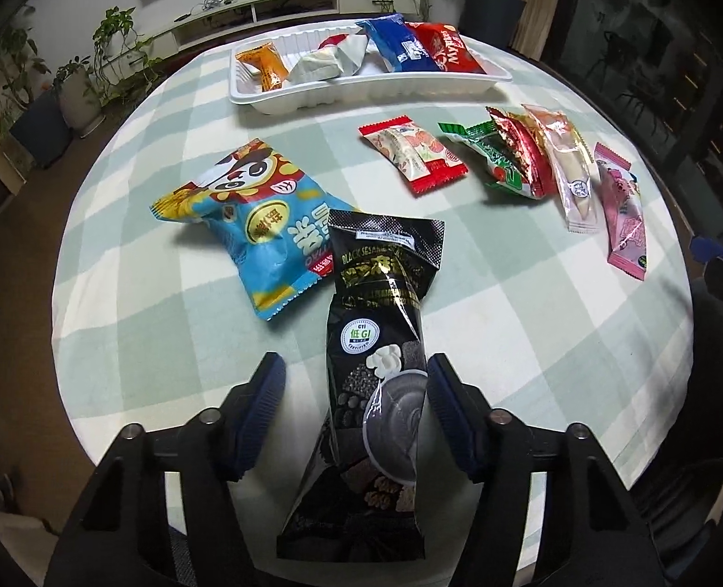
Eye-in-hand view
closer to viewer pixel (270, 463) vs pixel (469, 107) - pixel (270, 463)
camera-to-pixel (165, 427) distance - 104mm
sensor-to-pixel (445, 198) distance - 158mm
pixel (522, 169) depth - 154mm
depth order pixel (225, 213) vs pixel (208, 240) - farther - pixel (208, 240)
